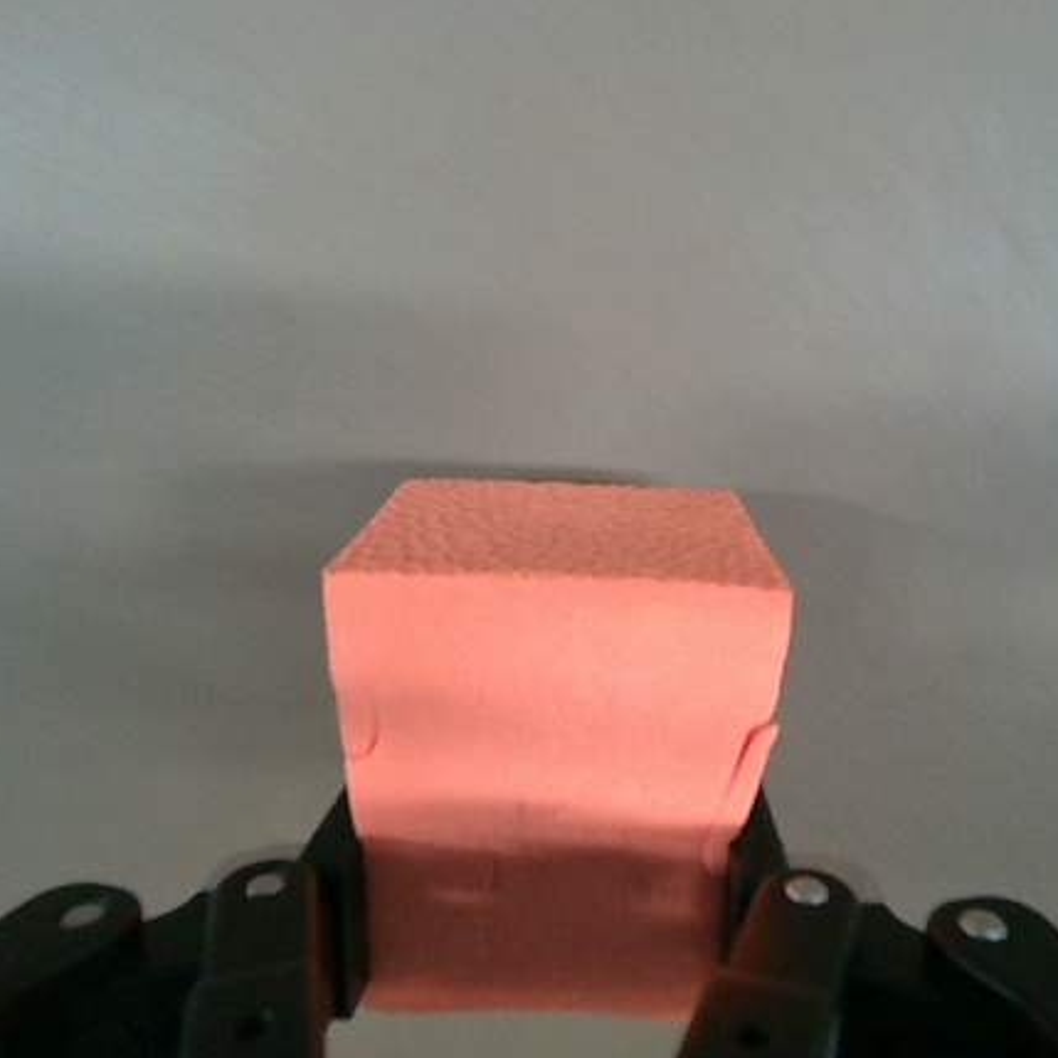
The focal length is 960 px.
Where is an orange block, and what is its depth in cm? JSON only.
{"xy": [558, 654], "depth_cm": 12.3}
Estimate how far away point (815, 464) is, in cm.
20.4
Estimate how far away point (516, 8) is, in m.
0.188
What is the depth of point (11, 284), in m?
0.197
